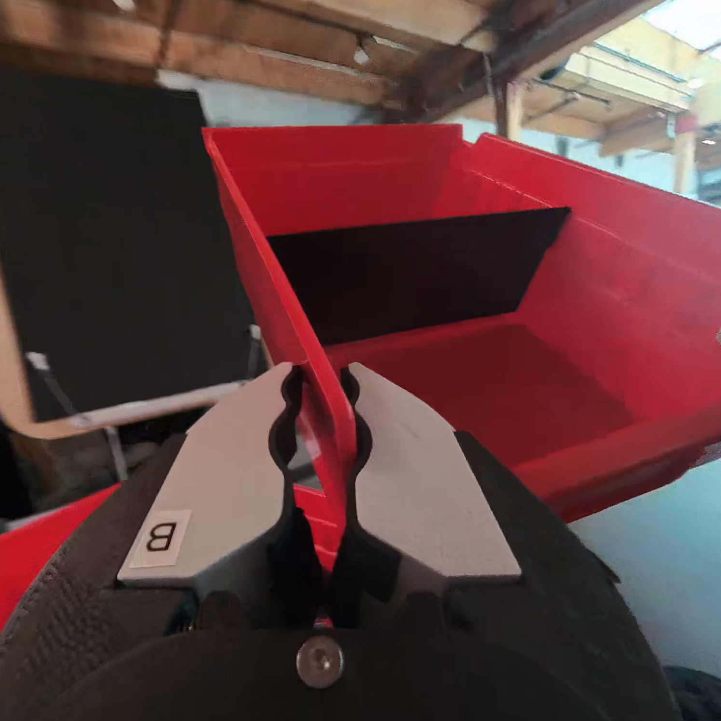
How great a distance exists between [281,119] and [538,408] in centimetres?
558.9

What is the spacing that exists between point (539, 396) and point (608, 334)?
5.5 cm

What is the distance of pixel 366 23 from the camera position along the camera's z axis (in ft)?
13.336

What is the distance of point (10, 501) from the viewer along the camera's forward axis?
5.123ft

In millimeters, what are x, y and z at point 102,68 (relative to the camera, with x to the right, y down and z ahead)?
(-2621, -2901, 3952)

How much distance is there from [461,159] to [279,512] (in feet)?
1.117

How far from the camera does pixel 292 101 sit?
496.8 cm

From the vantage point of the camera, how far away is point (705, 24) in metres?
4.688

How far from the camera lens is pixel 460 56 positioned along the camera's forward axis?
4.829 metres

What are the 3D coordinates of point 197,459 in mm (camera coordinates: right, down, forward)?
(-37, 23, 81)

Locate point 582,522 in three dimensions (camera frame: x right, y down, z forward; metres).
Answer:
(0.231, 0.175, 0.419)

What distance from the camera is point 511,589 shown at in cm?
6.1

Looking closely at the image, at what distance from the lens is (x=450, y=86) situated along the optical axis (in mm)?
5038

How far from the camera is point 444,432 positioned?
0.312 feet

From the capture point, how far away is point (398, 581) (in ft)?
0.214

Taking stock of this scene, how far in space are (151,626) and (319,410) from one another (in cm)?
7.6

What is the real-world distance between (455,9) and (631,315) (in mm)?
4939
